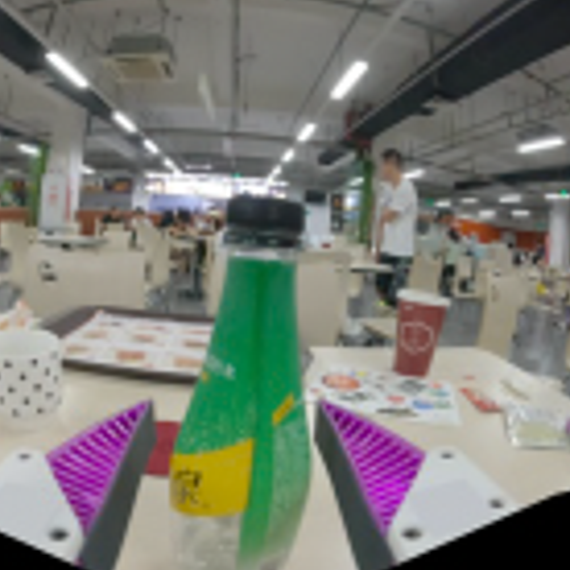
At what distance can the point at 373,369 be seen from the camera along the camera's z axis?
55.3 cm

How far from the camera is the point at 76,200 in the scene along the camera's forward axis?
5.948 metres

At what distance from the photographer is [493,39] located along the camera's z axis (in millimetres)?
2475

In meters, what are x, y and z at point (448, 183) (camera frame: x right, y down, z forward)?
(3.970, -2.340, 7.768)

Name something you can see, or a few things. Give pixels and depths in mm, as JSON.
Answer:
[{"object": "pale patterned cup", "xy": [22, 369], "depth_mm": 238}, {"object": "yellow label", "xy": [212, 472], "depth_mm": 108}, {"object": "red cup", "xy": [419, 340], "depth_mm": 521}, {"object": "green bottle", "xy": [249, 390], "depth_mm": 110}]

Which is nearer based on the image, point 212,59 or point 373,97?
point 212,59

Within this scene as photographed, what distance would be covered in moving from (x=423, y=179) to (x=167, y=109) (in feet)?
19.464

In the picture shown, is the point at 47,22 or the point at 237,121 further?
the point at 237,121

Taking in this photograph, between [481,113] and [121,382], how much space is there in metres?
6.843

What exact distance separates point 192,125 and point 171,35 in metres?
3.216

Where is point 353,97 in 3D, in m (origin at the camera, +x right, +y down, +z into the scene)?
(1.286, -3.252, 5.648)

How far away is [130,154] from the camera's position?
6.831m

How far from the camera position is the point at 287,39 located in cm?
384.1

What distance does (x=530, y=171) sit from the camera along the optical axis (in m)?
6.233

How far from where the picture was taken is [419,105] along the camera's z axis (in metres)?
4.512

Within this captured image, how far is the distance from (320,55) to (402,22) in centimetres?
136.8

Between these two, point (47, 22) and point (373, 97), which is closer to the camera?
point (47, 22)

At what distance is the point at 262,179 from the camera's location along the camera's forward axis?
7.658 metres
